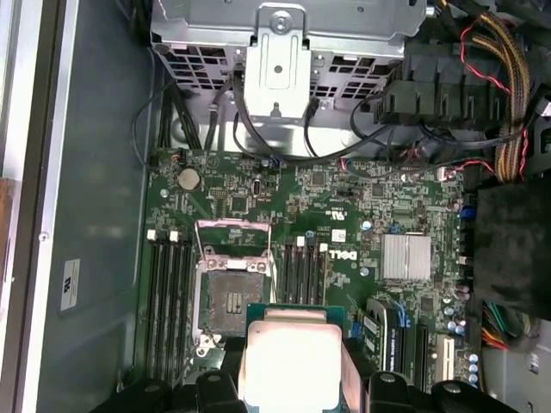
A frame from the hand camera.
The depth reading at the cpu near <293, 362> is 0.148 m.
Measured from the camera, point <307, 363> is 0.148 m away.
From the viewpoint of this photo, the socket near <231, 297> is 0.319 m away.
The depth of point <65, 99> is 0.180 m.
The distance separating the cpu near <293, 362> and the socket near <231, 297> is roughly 0.178 m.
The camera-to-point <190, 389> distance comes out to 0.107 m.
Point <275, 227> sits 0.326 m from the camera.
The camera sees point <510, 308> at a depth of 0.255 m.
